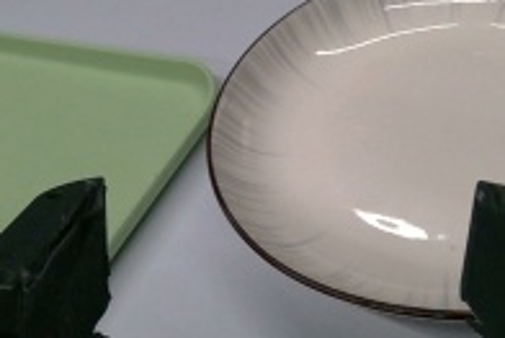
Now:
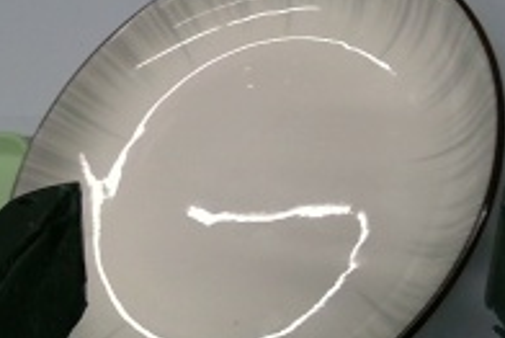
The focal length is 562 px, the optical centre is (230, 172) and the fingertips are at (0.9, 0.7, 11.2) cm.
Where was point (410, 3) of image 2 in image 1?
out of view
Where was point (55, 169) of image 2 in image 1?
[253, 93]
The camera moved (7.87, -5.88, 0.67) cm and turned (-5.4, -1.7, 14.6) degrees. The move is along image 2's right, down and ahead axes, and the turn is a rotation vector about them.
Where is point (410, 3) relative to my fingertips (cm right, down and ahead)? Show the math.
Match in image 1: out of view, so can't triangulate
Depth by eye: about 18.6 cm
Right of the camera = (x - centre x) * depth / focal length = (410 - 230) * 18.6 / 562 = 6.0 cm
Down from the camera = (y - centre y) * depth / focal length = (3 - 172) * 18.6 / 562 = -5.6 cm
From the fingertips = (right, down, depth) - fingertips = (6.0, -5.6, 18.6) - (0.9, 0.7, 11.2) = (5.1, -6.3, 7.4) cm
Between the fingers? no
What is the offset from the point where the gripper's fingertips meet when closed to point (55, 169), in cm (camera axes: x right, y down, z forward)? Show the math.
Match in image 1: (253, 93)
Lens distortion: small
Without the rotation = (253, 93) rotated by (5.4, 1.7, -14.6) degrees = (242, 33)
Parallax in x = 242 - 55 = 187 px
Pixels from centre = 242 - 230 = 12 px
Depth = (focal length * move right - pixels from centre * move ahead) / parallax = (562 * 7.87 - 12 * 0.67) / 187 = (4422.94 - 8.04) / 187 = 4414.9 / 187 = 23.6 cm
Right of the camera = (x - centre x) * depth / focal length = (55 - 230) * 23.6 / 562 = -7.3 cm
Down from the camera = (y - centre y) * depth / focal length = (169 - 172) * 23.6 / 562 = -0.1 cm
From the fingertips = (right, down, depth) - fingertips = (-7.3, -0.1, 23.6) - (0.9, 0.7, 11.2) = (-8.2, -0.8, 12.4) cm
Between the fingers? no
